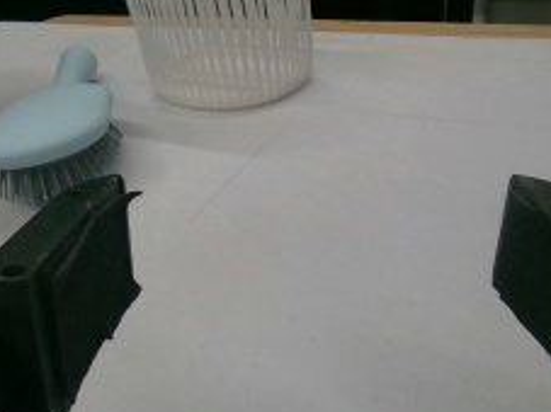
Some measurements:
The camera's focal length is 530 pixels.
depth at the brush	10.5 in
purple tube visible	No
